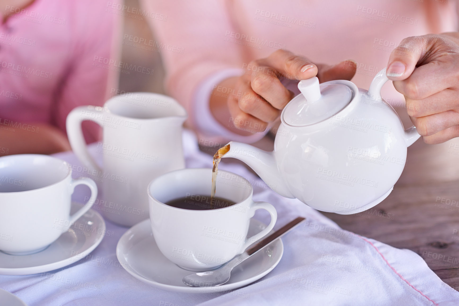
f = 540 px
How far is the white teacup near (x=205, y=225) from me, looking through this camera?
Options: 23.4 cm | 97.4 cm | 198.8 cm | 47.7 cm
47.7 cm
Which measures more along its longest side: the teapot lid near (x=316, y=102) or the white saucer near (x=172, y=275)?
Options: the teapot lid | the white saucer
the white saucer
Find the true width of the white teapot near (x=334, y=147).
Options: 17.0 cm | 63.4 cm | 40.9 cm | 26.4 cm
17.0 cm
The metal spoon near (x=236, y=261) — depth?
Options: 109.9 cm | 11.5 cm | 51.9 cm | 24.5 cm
51.9 cm
